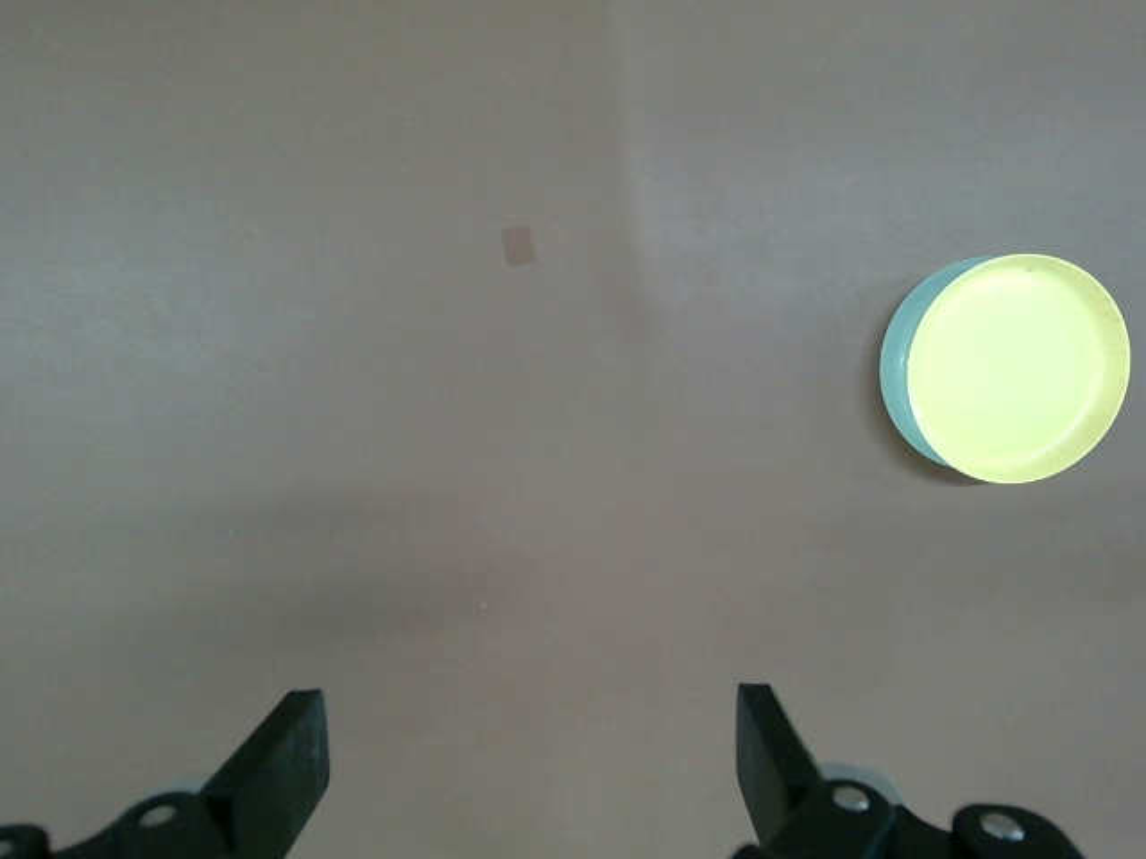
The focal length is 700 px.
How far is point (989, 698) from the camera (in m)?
0.63
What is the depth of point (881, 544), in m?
0.61
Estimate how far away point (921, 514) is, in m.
0.61
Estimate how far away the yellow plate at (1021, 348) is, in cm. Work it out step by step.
Real size ≈ 18.5 cm
Opposite edges: (1018, 255), (1018, 482)
Apparent size = 482 - 255 = 227 px
Depth = focal length · real size / apparent size = 700 · 18.5 / 227 = 57.0 cm
